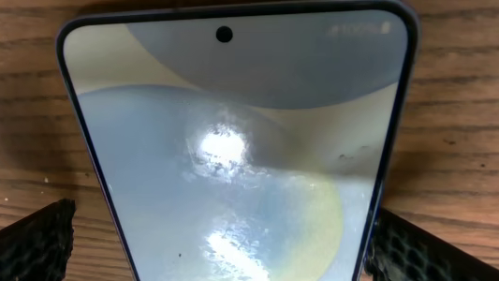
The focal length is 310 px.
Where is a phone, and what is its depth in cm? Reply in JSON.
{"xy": [237, 98], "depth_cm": 7.3}
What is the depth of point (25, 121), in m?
0.086
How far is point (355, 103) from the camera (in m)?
0.071
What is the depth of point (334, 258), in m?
0.097
